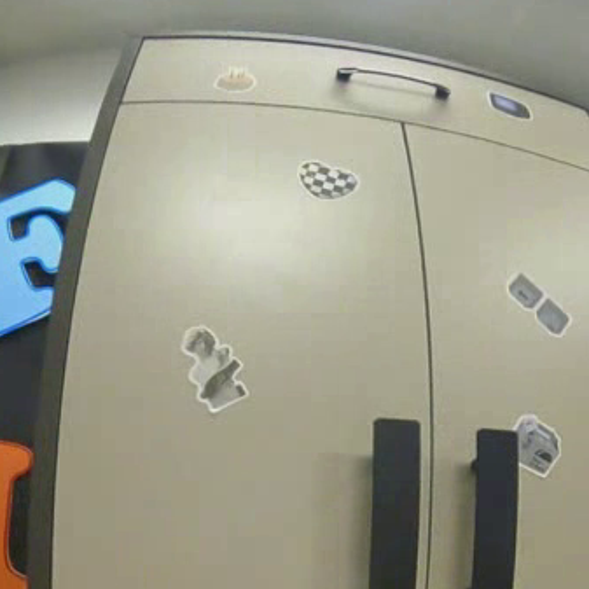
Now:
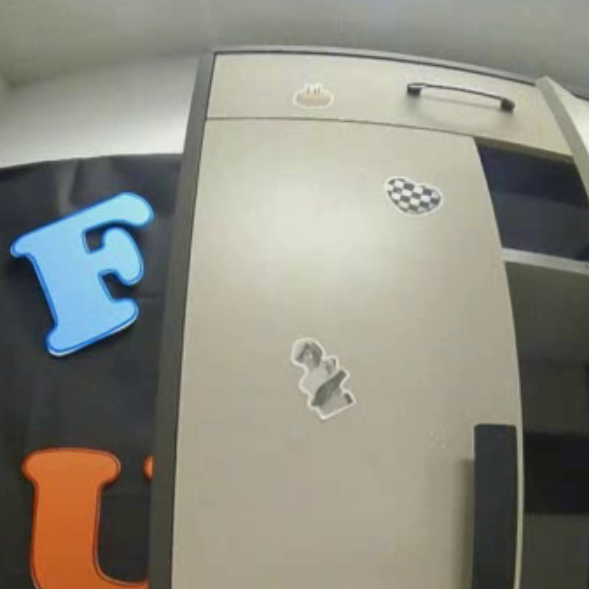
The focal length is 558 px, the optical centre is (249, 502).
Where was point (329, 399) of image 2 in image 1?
[220, 391]
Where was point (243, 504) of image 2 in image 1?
[127, 500]
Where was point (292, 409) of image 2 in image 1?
[181, 401]
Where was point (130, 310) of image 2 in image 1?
[48, 298]
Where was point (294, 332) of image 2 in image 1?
[188, 320]
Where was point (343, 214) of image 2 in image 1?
[251, 198]
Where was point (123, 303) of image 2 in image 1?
[42, 291]
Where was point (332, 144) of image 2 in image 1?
[249, 127]
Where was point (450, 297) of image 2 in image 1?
[357, 286]
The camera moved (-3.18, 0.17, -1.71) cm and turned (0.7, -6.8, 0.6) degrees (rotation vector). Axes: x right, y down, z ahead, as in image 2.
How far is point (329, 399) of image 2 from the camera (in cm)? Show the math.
Same point in image 1: (220, 391)
Lens distortion: too large to triangulate
Estimated depth: about 37.0 cm
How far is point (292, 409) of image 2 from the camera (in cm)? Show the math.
Same point in image 1: (181, 401)
Lens distortion: too large to triangulate
Estimated depth: about 37.1 cm
